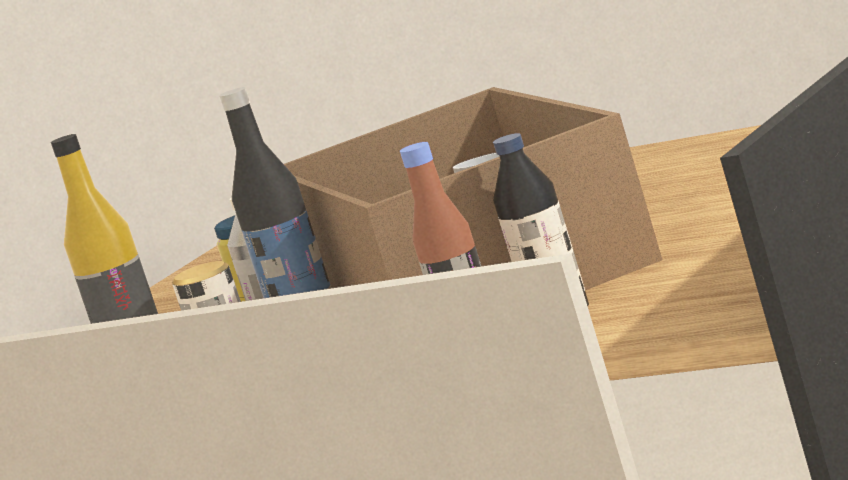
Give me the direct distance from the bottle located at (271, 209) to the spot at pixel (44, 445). 0.50 metres.
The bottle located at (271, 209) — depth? 3.08 metres.
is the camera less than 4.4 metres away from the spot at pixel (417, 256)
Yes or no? Yes.
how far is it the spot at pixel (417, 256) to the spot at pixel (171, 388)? 0.39 metres.
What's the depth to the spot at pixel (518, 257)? 2.94 metres.
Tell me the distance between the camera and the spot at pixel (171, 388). 2.58 metres.
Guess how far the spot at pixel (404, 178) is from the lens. 3.36 metres.
